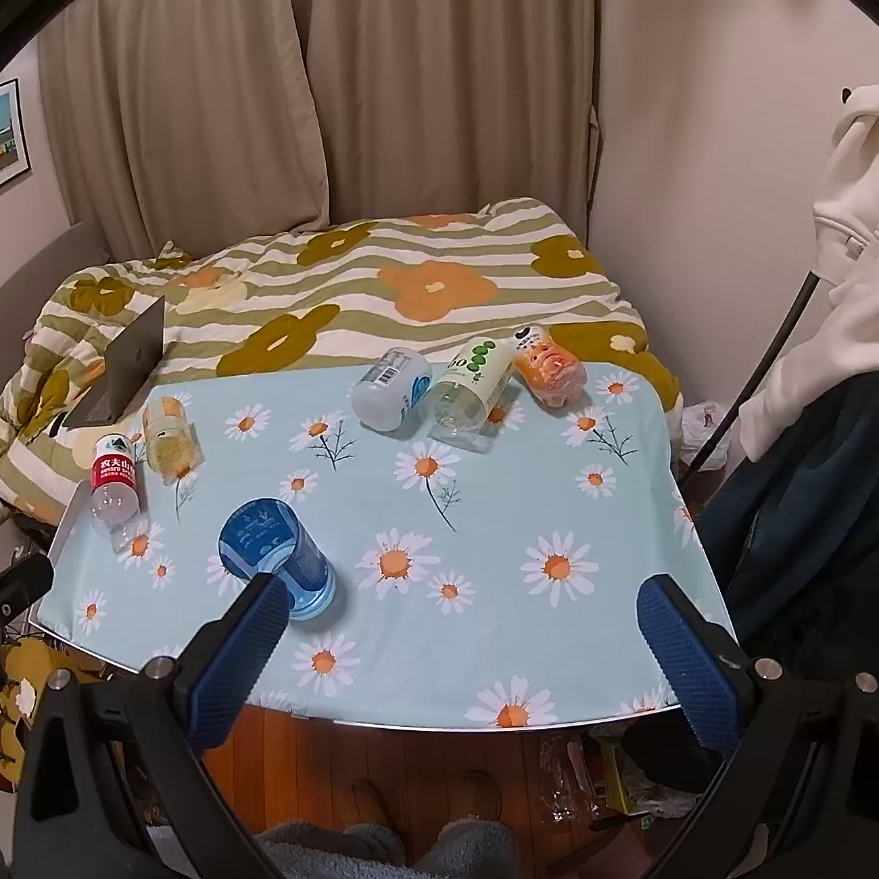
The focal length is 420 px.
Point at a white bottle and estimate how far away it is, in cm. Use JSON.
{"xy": [389, 392], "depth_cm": 39.5}
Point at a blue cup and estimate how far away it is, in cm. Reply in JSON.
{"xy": [264, 538], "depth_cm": 30.6}
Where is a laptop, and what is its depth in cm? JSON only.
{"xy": [133, 355], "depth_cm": 74.8}
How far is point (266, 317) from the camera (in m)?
0.95
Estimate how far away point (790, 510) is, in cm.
24.3
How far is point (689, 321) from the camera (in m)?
0.85
